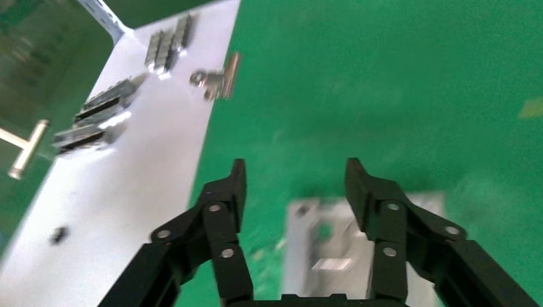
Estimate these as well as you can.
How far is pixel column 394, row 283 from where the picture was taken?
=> 8.1 centimetres
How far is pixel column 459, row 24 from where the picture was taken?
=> 27.6 centimetres
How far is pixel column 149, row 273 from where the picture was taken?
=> 8.8 centimetres
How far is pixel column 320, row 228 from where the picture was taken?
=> 22.0 centimetres
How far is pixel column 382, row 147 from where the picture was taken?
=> 23.8 centimetres
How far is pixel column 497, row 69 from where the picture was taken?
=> 23.7 centimetres
